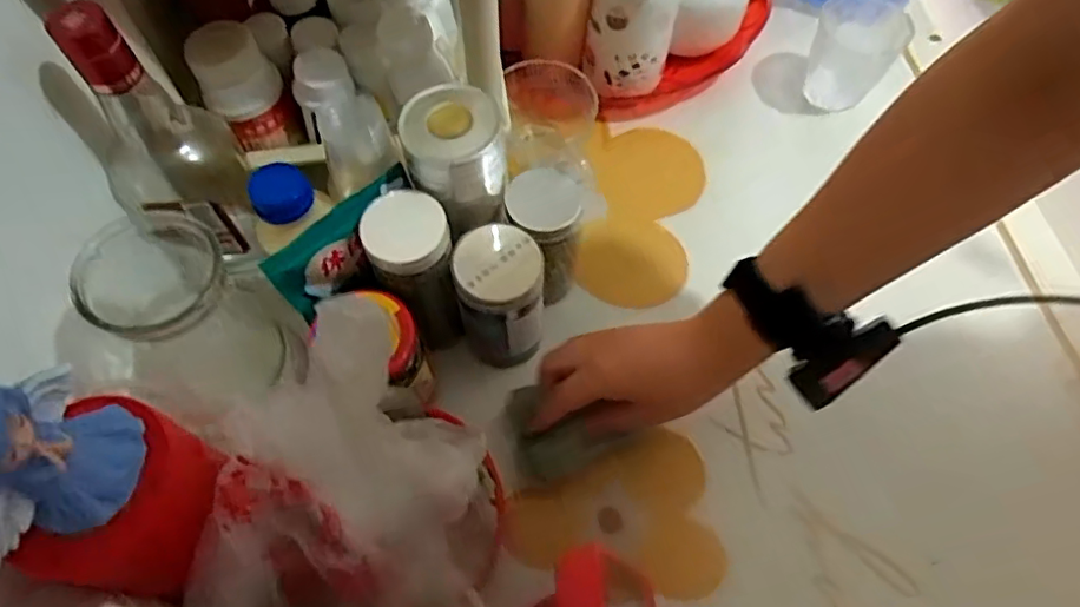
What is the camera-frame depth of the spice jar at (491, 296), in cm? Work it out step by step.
Opposite edges: (500, 222), (500, 369)
Physical size parallel to the image plane ≈ 11.4 cm
Apparent size = 369 - 222 = 147 px
Focal length ≈ 680 px
Depth = focal length * physical size / apparent size = 680 * 11.4 / 147 = 52.7 cm
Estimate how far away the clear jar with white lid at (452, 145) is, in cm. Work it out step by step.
Opposite edges: (457, 84), (457, 207)
Physical size parallel to the image plane ≈ 8.7 cm
Apparent size = 207 - 84 = 123 px
Depth = focal length * physical size / apparent size = 680 * 8.7 / 123 = 48.1 cm
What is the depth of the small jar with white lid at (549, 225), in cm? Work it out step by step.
Opposite edges: (518, 173), (569, 290)
Physical size parallel to the image plane ≈ 10.3 cm
Apparent size = sqrt((569 - 518)^2 + (290 - 173)^2) = 128 px
Depth = focal length * physical size / apparent size = 680 * 10.3 / 128 = 54.7 cm
